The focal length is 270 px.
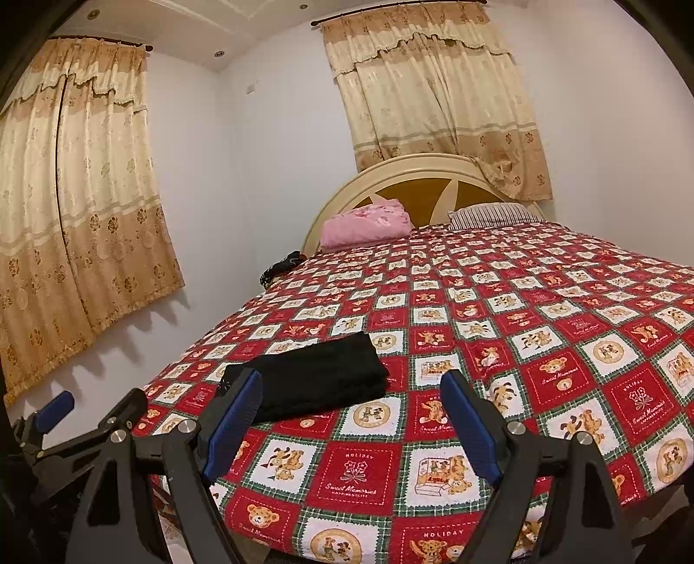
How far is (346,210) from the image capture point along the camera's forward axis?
1945 mm

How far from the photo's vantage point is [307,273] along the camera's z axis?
51.61 inches

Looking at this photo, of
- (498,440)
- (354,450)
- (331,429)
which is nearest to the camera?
(498,440)

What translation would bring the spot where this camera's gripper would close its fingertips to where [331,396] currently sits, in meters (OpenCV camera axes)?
(-0.028, 0.102, 0.235)

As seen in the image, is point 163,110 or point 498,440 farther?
point 163,110

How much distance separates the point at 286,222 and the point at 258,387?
2.194m

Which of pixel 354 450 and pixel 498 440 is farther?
pixel 354 450

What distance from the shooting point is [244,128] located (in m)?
1.925

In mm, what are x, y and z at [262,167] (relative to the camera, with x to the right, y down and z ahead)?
(-753, -1135, 2019)

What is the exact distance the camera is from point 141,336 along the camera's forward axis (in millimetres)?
1159

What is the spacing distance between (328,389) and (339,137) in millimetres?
1983

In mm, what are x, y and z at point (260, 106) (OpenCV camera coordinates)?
(-790, -1699, 1821)

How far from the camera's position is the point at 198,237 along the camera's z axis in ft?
5.457

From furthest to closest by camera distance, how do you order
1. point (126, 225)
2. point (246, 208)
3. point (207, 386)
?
point (246, 208) → point (126, 225) → point (207, 386)

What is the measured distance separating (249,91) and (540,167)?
254.3 centimetres

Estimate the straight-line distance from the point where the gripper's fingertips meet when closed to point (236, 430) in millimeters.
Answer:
64

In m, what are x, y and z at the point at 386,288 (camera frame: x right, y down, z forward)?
(0.109, -0.031, 0.787)

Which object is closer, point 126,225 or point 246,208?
point 126,225

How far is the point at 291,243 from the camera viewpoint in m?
2.189

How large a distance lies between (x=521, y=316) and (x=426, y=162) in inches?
63.29

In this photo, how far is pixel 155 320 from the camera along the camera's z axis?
1.276m

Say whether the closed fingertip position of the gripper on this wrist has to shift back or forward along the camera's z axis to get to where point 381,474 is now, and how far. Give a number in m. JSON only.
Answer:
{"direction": "forward", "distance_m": 0.113}

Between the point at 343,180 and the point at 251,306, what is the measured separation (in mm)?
1357

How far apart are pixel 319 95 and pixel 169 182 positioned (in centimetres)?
133.8

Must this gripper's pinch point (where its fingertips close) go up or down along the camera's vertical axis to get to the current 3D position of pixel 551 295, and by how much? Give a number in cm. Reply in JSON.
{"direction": "up", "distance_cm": 4.5}

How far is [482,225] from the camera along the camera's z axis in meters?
1.426

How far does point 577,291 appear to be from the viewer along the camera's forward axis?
0.461m
